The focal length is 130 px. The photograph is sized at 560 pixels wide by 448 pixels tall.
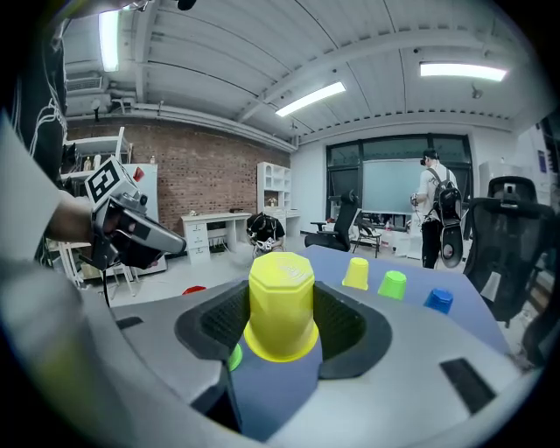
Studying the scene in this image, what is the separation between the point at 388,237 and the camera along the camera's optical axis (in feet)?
7.154

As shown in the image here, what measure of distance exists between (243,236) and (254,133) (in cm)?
230.1

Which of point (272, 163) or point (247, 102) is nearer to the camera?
point (247, 102)

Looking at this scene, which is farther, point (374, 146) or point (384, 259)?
point (374, 146)

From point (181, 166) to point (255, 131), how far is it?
167.4 centimetres

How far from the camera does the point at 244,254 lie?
7.880 feet

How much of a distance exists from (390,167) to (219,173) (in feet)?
12.557

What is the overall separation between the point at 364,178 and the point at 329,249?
3159 mm

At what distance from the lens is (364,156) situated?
2.839 m

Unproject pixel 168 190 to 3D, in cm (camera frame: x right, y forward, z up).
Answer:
(-199.8, 185.2, 50.2)

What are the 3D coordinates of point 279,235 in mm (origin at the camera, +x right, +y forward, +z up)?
(-45, 1765, -226)

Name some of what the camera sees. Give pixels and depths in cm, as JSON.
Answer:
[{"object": "yellow cup", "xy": [280, 306], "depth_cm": 7.6}]

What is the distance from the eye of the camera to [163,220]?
183.3 centimetres

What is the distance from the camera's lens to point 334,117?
2450 millimetres

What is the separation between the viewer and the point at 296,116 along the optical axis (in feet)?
8.337

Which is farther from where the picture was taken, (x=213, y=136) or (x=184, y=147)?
(x=213, y=136)

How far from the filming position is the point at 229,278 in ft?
5.247

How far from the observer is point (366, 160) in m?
2.824
